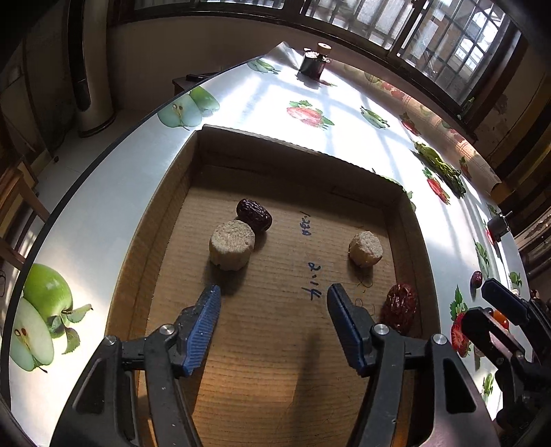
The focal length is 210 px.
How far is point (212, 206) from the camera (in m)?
0.155
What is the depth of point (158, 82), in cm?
104.3
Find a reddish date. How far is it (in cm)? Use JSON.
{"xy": [401, 305], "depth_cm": 12.9}
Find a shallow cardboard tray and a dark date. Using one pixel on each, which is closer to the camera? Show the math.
Shallow cardboard tray: at (295, 150), depth ≈ 16.7 cm
Dark date: at (254, 213), depth ≈ 14.4 cm
Comparison: 14.4 < 16.7
Closer to the camera: dark date
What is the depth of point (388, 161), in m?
0.274
